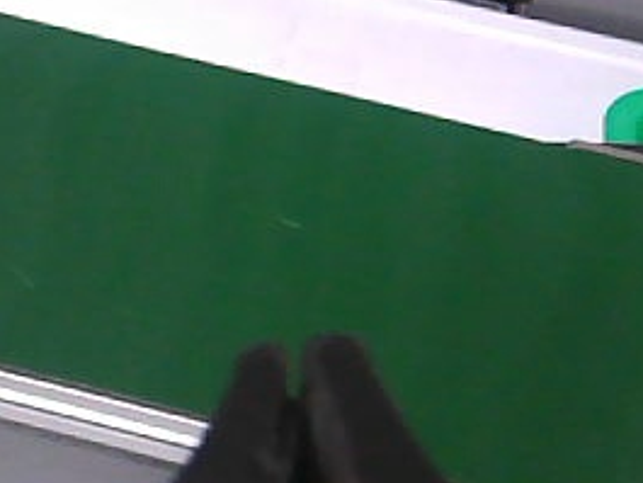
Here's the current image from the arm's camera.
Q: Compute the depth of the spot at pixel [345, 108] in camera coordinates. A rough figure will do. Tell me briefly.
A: The distance between the lens and the spot at pixel [345, 108] is 419mm.
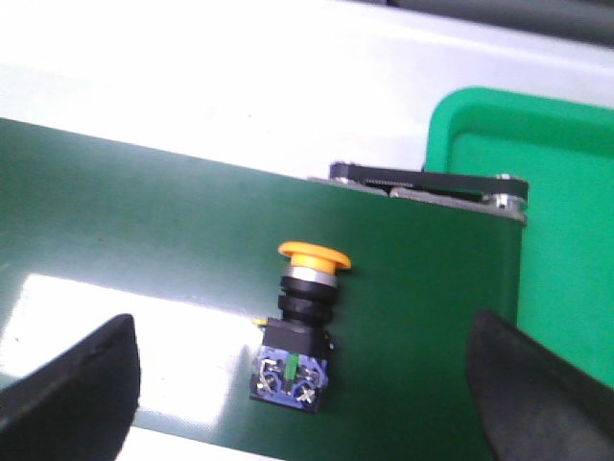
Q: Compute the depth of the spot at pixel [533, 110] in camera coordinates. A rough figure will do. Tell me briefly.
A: The distance between the lens and the spot at pixel [533, 110] is 340mm.
